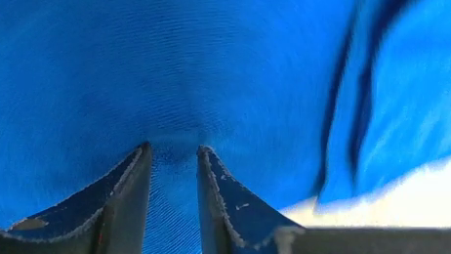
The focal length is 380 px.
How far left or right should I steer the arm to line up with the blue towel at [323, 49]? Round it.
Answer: 6 centimetres right, roughly.
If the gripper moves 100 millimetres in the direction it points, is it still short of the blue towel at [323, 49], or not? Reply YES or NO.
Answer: NO
